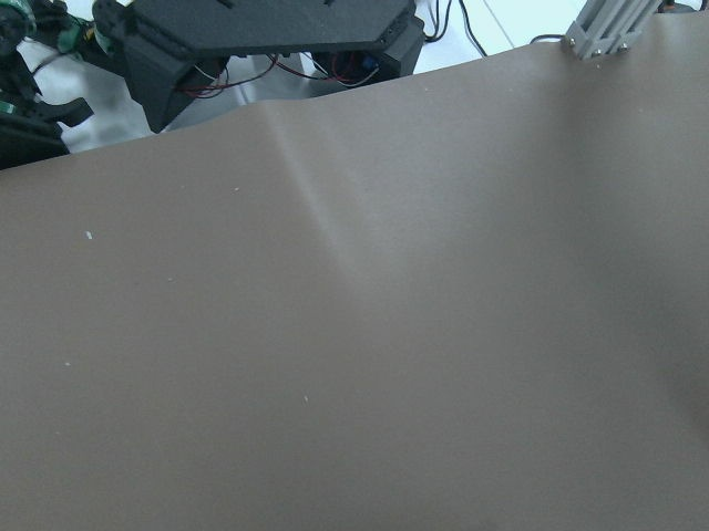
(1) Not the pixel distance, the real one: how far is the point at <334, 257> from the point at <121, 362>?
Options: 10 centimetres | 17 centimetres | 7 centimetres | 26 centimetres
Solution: 17 centimetres
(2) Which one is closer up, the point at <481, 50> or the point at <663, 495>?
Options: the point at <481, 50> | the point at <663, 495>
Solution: the point at <663, 495>
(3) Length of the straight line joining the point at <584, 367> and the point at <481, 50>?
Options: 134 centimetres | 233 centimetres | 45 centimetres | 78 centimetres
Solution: 45 centimetres
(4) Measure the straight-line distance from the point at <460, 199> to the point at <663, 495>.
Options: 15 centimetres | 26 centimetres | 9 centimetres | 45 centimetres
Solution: 26 centimetres
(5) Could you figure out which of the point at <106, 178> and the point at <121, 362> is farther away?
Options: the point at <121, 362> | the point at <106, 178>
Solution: the point at <106, 178>
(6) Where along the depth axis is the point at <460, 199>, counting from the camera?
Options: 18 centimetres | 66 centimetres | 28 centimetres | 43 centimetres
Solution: 43 centimetres
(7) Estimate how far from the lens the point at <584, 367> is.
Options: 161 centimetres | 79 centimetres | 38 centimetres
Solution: 38 centimetres
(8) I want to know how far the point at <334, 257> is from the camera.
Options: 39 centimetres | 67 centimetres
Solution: 39 centimetres
